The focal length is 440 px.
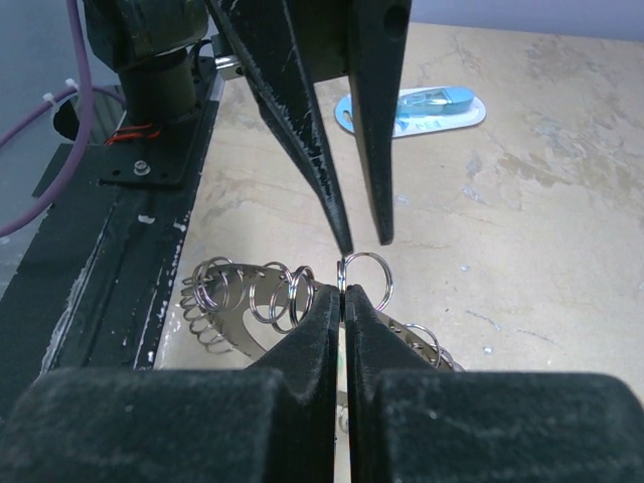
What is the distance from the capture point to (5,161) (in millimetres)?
388

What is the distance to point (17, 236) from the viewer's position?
341mm

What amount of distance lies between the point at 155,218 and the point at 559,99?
18.34 inches

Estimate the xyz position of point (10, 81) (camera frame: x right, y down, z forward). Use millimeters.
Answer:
(-312, -161, 456)

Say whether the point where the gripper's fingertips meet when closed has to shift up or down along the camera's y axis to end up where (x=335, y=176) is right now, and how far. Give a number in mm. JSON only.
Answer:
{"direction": "up", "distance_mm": 40}

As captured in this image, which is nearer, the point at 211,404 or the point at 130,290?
the point at 211,404

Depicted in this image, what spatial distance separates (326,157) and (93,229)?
26.9 centimetres

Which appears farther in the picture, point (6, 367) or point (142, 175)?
point (142, 175)

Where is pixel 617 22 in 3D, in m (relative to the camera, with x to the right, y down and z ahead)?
(0.436, -0.323, 0.618)

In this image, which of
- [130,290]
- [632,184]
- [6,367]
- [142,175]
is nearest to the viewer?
[6,367]

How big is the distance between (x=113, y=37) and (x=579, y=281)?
1.337 ft

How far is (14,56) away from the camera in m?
0.48

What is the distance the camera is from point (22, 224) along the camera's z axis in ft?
1.05

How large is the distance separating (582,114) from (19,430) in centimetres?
57.9

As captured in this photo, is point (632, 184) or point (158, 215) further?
point (632, 184)

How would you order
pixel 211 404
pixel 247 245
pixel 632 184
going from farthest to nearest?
pixel 632 184 > pixel 247 245 > pixel 211 404

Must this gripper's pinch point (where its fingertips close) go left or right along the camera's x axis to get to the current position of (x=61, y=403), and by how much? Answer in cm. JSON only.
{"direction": "left", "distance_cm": 2.7}

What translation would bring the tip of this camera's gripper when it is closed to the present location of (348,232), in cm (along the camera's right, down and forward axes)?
(0.3, -2.1, 1.5)

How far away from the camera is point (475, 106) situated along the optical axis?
1.564ft

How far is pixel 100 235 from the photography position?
1.135 feet

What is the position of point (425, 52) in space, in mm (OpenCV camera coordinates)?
(131, -239, 548)

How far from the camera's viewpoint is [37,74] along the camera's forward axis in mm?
465

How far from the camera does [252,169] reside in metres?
0.41

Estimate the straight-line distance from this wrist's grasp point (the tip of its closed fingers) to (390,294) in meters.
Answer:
0.18

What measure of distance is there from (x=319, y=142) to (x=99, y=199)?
0.29m

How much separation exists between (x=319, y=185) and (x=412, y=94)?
350 mm

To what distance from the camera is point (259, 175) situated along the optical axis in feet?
1.32
